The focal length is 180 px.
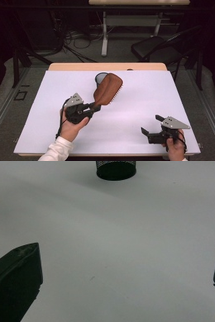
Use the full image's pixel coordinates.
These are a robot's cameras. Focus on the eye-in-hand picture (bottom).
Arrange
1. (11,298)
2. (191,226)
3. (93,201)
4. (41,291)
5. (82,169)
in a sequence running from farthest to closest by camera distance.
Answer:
(82,169) > (93,201) > (191,226) > (41,291) > (11,298)

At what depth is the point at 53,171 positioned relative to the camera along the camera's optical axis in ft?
1.334

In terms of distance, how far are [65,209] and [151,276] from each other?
0.577 feet

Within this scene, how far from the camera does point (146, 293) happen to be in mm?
172

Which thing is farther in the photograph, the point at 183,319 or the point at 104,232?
the point at 104,232

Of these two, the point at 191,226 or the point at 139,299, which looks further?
the point at 191,226

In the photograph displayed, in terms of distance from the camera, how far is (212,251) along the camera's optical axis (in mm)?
202

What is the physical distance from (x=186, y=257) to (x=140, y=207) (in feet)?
0.364

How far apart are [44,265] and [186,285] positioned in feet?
0.504

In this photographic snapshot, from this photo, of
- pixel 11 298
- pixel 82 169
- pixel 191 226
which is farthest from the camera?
pixel 82 169

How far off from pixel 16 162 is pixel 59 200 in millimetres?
260

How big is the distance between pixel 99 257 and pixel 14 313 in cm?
14.7

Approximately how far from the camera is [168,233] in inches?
9.05

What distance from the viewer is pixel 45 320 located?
16.1 centimetres

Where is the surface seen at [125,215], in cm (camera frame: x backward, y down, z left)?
(-26.4, -3.8, -2.6)

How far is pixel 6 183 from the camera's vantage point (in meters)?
0.379

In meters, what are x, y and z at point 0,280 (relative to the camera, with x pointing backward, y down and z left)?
(-0.059, 0.013, 0.034)

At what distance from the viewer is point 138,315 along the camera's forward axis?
0.518 ft

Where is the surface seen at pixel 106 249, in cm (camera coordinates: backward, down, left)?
(-21.7, 1.0, 0.0)

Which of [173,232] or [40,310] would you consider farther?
[173,232]

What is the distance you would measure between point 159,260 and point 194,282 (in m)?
0.041

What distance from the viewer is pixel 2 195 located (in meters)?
0.339

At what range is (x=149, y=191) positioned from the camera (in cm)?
30.9
